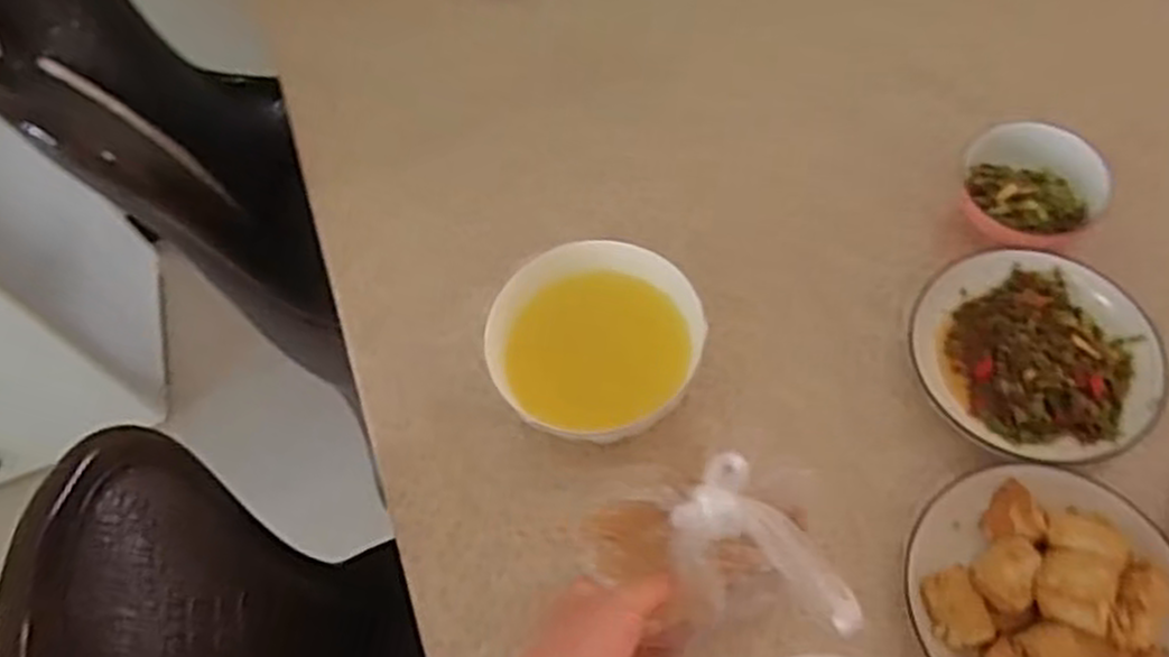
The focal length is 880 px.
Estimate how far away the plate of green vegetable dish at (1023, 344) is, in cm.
66.2
